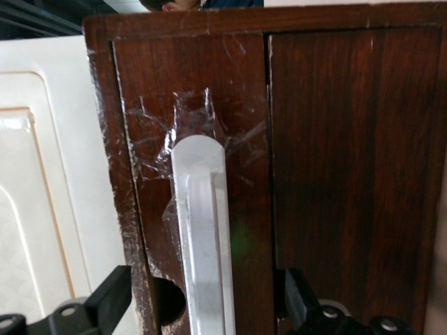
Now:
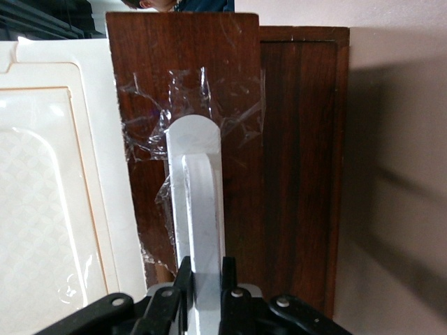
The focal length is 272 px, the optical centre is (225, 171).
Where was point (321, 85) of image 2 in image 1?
[412, 95]
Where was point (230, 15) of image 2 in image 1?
moved
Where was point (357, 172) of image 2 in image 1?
out of view
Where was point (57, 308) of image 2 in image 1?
out of view
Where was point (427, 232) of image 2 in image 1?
out of view
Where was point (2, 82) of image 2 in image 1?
out of view
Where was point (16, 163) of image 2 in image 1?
out of view
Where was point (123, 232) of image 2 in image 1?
hidden
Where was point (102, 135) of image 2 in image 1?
[81, 176]
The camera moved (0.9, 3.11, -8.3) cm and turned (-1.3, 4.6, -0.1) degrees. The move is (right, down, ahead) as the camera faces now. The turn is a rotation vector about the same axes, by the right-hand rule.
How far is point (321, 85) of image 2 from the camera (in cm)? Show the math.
In image 1: (412, 95)
Lens distortion: small
Corrected for the turn = (412, 95) rotated by (1.3, -4.6, 0.1) degrees = (383, 93)
Shift in x = 383 - 321 = 62 px
Pixels from centre = 383 - 225 = 158 px
Depth = (focal length · move right - pixels from centre · move ahead) / shift = (272 · 0.9 - 158 · (-8.3)) / 62 = (244.8 - (-1311.4)) / 62 = 1556.2 / 62 = 25.1 cm
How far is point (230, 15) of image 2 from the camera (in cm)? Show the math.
In image 1: it moved, so can't triangulate
Estimated depth ≈ 14.0 cm
